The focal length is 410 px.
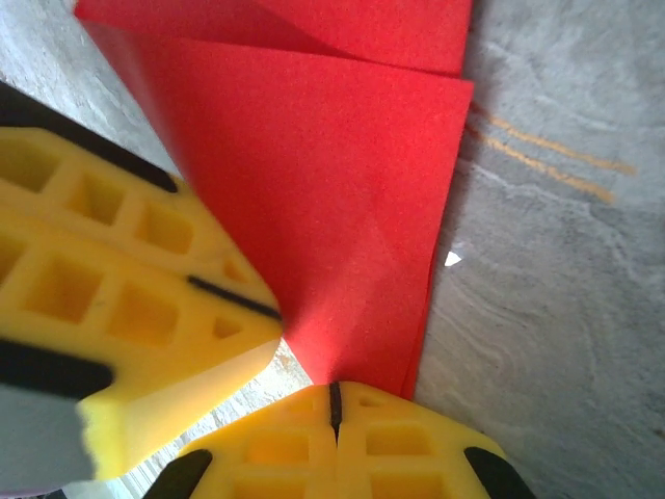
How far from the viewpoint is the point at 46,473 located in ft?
0.225

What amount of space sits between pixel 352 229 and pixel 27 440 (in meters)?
0.059

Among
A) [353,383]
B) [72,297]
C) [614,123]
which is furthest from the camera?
[353,383]

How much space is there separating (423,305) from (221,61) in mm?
62

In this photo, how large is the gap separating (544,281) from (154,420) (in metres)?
0.064

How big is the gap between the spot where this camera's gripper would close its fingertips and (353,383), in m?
0.009

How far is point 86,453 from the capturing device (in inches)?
2.55

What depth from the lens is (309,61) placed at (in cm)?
6.9

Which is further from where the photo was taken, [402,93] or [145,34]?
[145,34]

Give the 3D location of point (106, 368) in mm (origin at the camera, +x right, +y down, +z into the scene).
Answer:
(-32, 17, 56)

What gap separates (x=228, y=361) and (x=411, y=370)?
0.034 metres

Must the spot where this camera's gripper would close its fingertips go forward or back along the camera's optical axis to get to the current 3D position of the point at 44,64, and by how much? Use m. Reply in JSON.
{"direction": "forward", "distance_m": 0.059}

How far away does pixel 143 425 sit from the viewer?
0.064 m

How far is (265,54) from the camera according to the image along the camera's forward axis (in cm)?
7.4

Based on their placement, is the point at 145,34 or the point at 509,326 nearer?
the point at 509,326

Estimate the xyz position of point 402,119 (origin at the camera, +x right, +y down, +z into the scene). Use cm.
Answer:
(1.0, -2.0, 6.2)

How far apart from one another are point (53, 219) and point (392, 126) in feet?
0.181

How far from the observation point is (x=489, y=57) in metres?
0.052

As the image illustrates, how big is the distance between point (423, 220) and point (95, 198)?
0.198 feet

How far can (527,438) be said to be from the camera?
6.6 centimetres

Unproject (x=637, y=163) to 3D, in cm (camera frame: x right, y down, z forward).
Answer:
(3.4, -1.0, 4.5)

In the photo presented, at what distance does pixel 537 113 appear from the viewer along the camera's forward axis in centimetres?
5.0

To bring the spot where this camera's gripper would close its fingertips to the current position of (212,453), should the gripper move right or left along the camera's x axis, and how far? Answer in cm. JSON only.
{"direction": "left", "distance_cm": 2.0}

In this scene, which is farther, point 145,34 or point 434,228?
point 145,34

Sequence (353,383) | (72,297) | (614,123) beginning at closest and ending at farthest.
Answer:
(614,123), (72,297), (353,383)

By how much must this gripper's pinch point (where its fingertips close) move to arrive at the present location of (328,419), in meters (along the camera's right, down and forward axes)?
(-0.002, -0.005, -0.021)

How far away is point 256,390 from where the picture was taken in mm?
122
